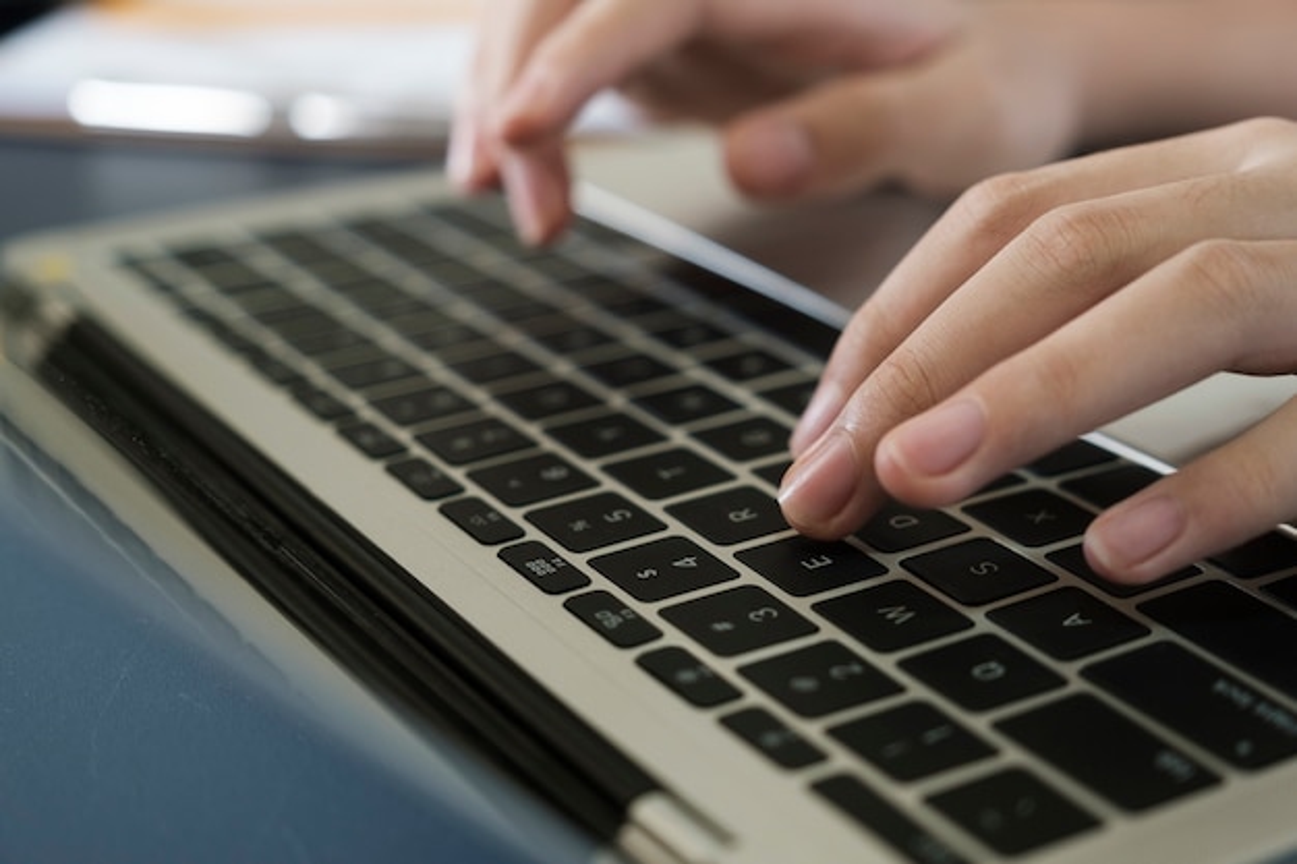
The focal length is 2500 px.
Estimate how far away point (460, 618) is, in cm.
37.0
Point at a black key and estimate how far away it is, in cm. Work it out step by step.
Location: (1107, 753)
Edge pixels: (1003, 720), (1213, 784)
Size in the image = √((1213 - 1003)² + (784 - 720)²) = 220 px
Physical size ≈ 2.9 cm
Distance = focal length · physical size / size in the image = 2500 · 2.9 / 220 = 33.0 cm
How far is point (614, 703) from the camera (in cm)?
34.6
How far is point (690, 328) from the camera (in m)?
0.497
